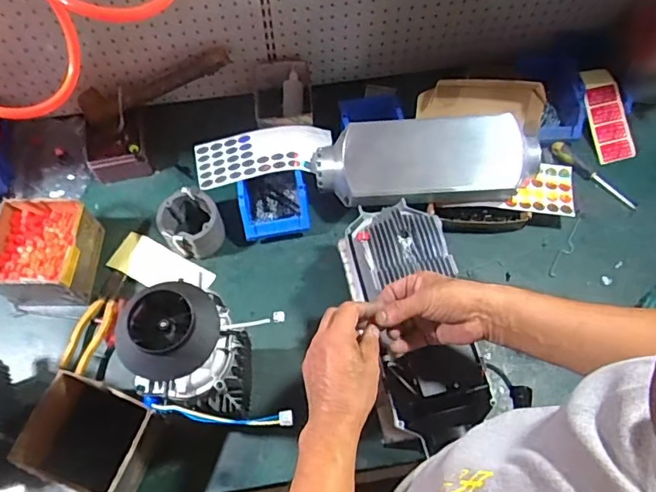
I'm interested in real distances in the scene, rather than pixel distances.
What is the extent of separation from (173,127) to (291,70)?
27.8cm

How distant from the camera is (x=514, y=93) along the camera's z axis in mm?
920

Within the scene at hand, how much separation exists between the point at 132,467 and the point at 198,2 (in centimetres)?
74.5

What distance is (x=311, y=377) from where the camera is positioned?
1.806 feet

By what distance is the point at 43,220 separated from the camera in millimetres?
886

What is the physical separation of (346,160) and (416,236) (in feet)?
0.67

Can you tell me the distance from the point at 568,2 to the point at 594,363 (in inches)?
31.44

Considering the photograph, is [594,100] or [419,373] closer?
[419,373]

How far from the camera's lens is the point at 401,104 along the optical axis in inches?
39.40

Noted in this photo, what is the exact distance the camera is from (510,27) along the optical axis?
1056 millimetres

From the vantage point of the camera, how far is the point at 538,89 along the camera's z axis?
886 millimetres

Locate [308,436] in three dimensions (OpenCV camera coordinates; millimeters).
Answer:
(-19, 183, 504)

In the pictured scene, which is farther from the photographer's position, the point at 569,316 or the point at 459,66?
the point at 459,66

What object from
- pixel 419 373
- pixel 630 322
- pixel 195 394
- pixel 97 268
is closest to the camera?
pixel 630 322

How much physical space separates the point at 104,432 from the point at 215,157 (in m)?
0.48

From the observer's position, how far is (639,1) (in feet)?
3.37

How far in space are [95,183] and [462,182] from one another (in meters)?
0.68

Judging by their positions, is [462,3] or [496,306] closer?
[496,306]

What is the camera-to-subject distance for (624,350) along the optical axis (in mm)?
515

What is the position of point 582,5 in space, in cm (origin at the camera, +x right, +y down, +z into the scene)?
(50.0, -47.2, 102.9)

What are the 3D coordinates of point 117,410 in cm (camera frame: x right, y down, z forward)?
(-31.3, 24.5, 78.0)

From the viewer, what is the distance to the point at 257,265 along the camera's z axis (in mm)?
928

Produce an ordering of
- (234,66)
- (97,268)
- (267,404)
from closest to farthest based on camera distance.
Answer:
(267,404) < (97,268) < (234,66)
